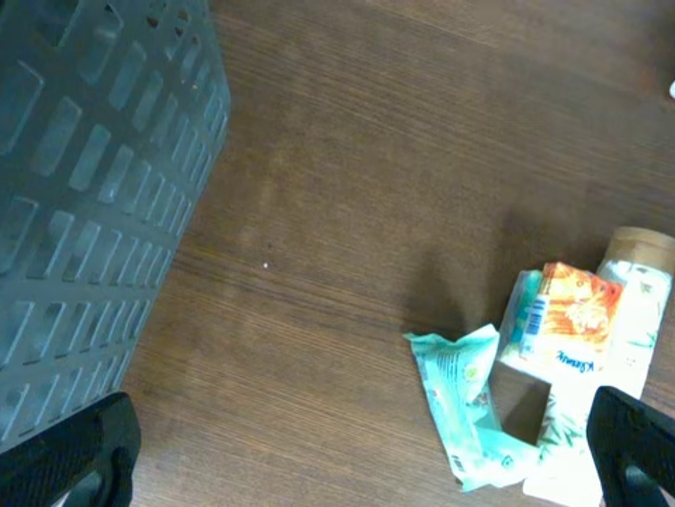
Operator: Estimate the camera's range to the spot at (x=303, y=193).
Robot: Estimated at 0.377 metres.
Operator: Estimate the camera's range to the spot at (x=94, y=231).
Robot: Estimated at 0.212 metres.
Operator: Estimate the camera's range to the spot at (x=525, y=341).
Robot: Estimated at 0.314 metres.
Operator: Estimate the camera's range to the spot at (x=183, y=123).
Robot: Estimated at 0.271 metres.
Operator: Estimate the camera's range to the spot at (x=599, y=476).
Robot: Estimated at 0.088 metres.
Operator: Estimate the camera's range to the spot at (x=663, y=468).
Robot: Estimated at 0.069 metres.
